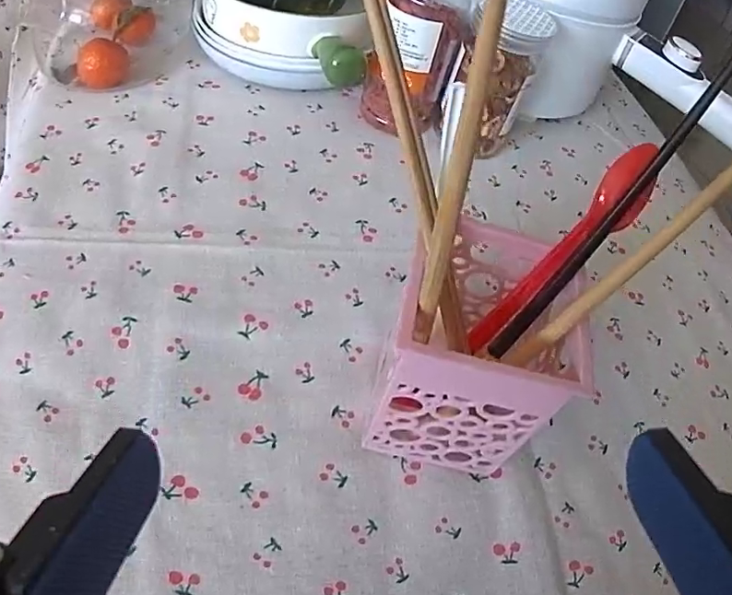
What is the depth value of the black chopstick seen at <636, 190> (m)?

The black chopstick seen at <636, 190> sits about 0.208 meters away.

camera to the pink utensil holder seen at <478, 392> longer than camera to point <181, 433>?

no

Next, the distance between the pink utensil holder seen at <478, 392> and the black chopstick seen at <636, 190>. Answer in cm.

I'd say 10.3 centimeters.

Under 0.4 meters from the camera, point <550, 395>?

yes

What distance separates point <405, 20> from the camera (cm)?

Estimated at 34.7 centimeters.

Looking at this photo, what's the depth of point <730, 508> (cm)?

Roughly 7.4 centimeters from the viewpoint.

